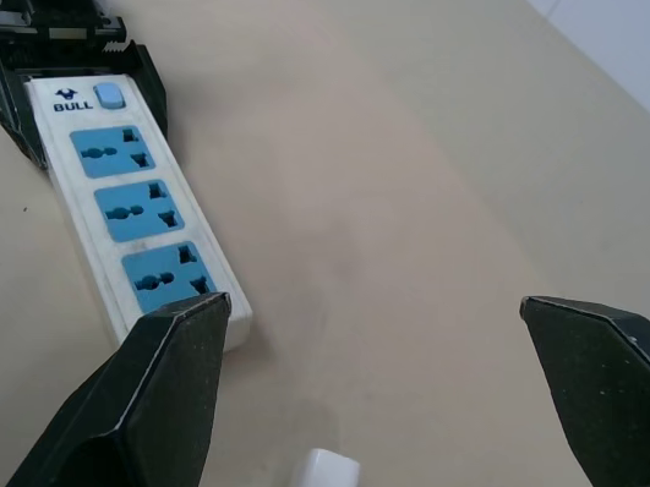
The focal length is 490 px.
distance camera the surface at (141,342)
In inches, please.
about 2.8 in
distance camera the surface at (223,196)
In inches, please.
about 11.1 in
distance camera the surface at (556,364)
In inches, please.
about 3.5 in
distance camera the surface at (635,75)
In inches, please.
about 19.3 in
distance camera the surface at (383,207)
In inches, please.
about 12.3 in
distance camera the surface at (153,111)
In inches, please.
about 10.9 in
